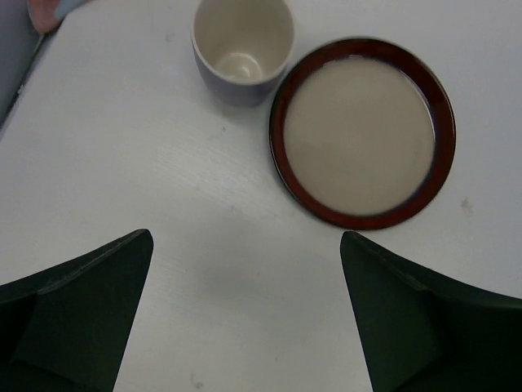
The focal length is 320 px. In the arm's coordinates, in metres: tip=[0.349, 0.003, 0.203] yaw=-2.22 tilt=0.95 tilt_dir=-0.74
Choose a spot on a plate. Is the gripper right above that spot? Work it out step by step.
Plate: pixel (363, 120)
Spot straight below the gripper: (229, 227)
Gap right in the picture: about 0.146 m
Gap up in the picture: about 0.118 m
Picture right, in the arm's axes = (cos(yaw), sin(yaw)) = (cos(-2.22), sin(-2.22)) = (-0.605, -0.797)
Picture up, in the arm's axes = (-sin(yaw), cos(yaw)) = (0.797, -0.605)
Move = gap right * picture right + gap up * picture up = 0.146 * (-0.605, -0.797) + 0.118 * (0.797, -0.605) = (0.006, -0.188) m
Goal = tip + move = (0.349, 0.003) + (0.006, -0.188) = (0.355, -0.185) m
Distance to move = sqrt(0.006^2 + (-0.188)^2) = 0.188 m
Lined up (within 0.02 m)? 0.188 >= 0.02, so no
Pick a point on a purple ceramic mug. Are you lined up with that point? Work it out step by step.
Purple ceramic mug: pixel (241, 37)
Spot straight below the gripper: (229, 227)
Gap right in the picture: about 0.009 m
Gap up in the picture: about 0.187 m
Picture right, in the arm's axes = (cos(yaw), sin(yaw)) = (cos(-2.22), sin(-2.22)) = (-0.605, -0.797)
Picture up, in the arm's axes = (-sin(yaw), cos(yaw)) = (0.797, -0.605)
Move = gap right * picture right + gap up * picture up = 0.009 * (-0.605, -0.797) + 0.187 * (0.797, -0.605) = (0.144, -0.120) m
Goal = tip + move = (0.349, 0.003) + (0.144, -0.120) = (0.493, -0.117) m
Distance to move = sqrt(0.144^2 + (-0.120)^2) = 0.187 m
Lined up (within 0.02 m)? 0.187 >= 0.02, so no
